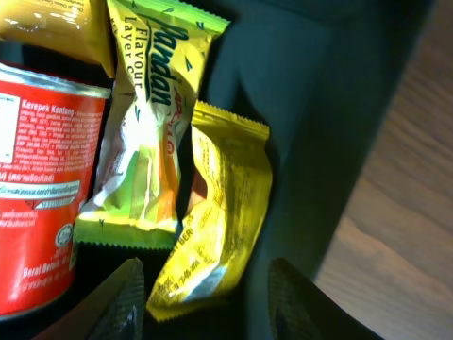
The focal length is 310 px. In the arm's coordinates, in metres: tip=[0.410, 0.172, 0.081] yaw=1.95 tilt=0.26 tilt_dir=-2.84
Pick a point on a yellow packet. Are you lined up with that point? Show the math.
Yellow packet: pixel (203, 268)
Spot straight below the gripper: (200, 226)
Error right in the image ≈ 0.001 m
Error up in the image ≈ -0.021 m
Image right, in the arm's axes = (cos(yaw), sin(yaw)) = (cos(1.95), sin(1.95)) = (-0.370, 0.929)
Image up, in the arm's axes = (-sin(yaw), cos(yaw)) = (-0.929, -0.370)
Move = error right · image right + error up · image up = 0.001 · (-0.370, 0.929) + (-0.021) · (-0.929, -0.370) = (0.019, 0.009) m
Goal = tip + move = (0.410, 0.172) + (0.019, 0.009) = (0.429, 0.181) m
Length of the move = √(0.019² + 0.009²) = 0.021 m
Lined up (within 0.02 m)? 0.021 ≥ 0.02, so no
